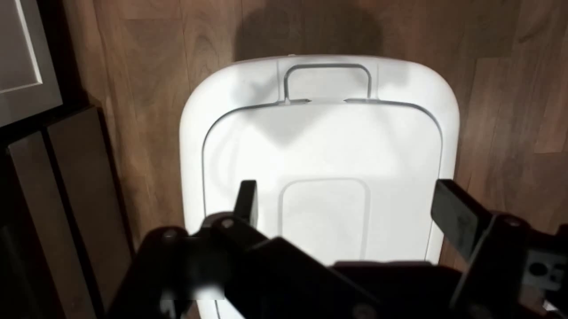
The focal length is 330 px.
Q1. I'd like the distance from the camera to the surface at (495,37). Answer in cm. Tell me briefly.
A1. The surface at (495,37) lies at roughly 91.6 centimetres from the camera.

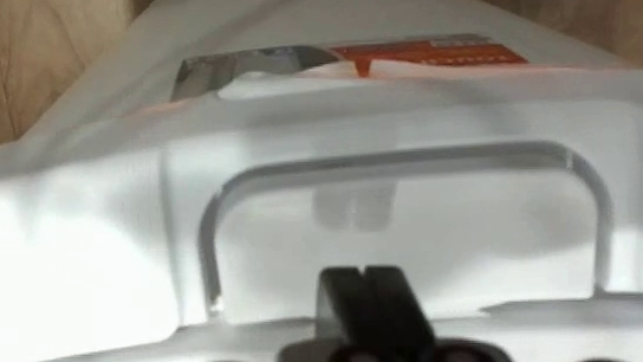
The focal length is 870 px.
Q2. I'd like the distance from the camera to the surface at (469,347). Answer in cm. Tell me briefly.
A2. The surface at (469,347) lies at roughly 13.4 centimetres from the camera.

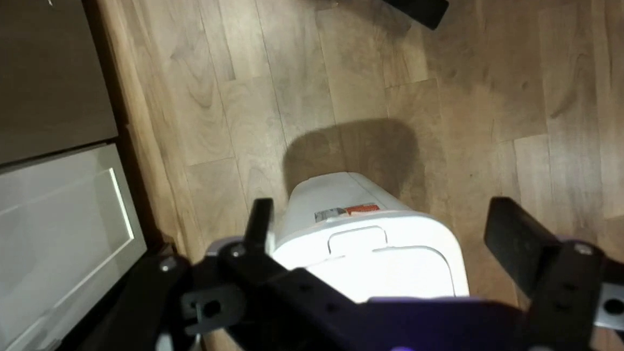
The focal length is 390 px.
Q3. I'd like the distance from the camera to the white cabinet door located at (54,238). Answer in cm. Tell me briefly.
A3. The white cabinet door located at (54,238) lies at roughly 70.9 centimetres from the camera.

